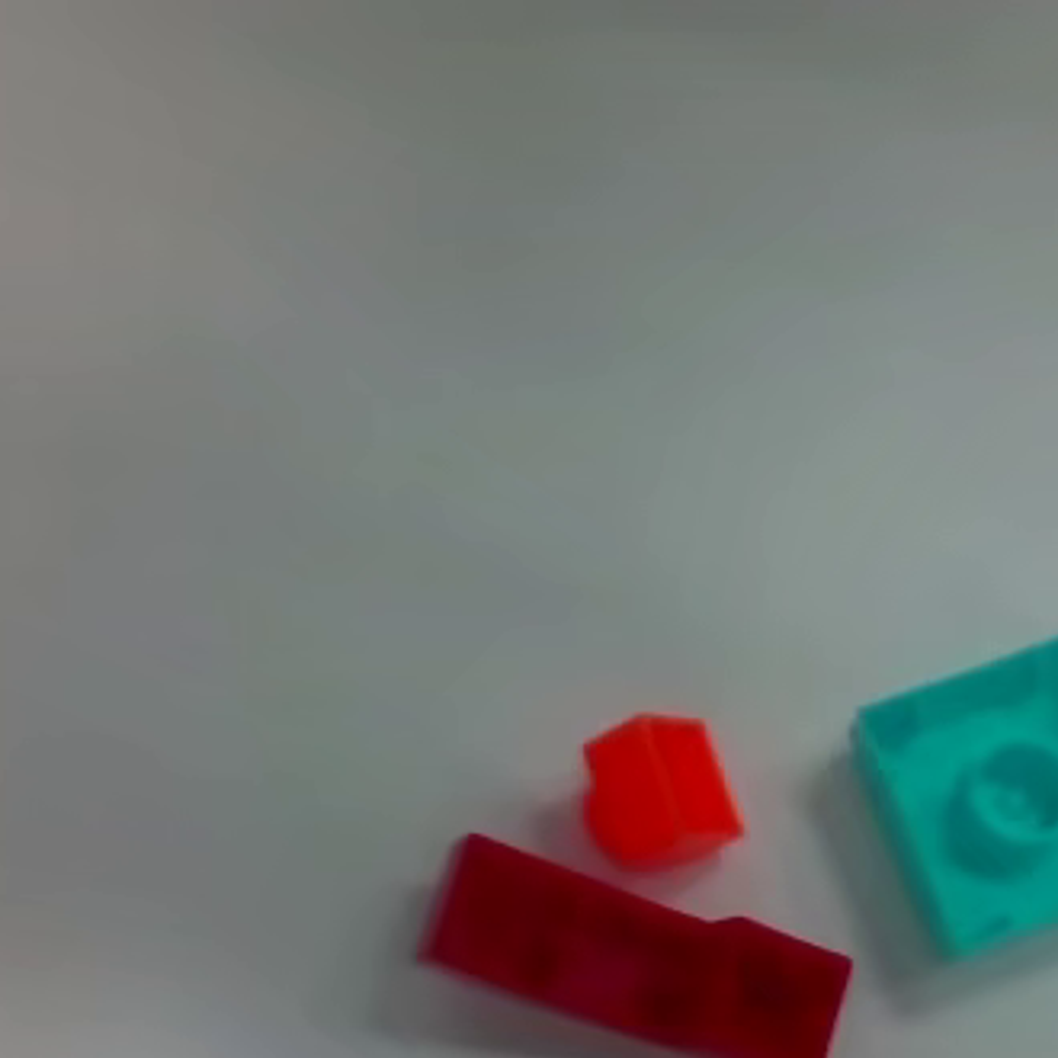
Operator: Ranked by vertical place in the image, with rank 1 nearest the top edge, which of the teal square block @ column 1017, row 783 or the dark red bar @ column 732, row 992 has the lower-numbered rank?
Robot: The teal square block
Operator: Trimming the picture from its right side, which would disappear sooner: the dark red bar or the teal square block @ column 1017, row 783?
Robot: The teal square block
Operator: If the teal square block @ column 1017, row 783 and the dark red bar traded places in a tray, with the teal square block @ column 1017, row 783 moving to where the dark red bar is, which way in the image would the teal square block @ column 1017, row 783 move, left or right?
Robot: Left
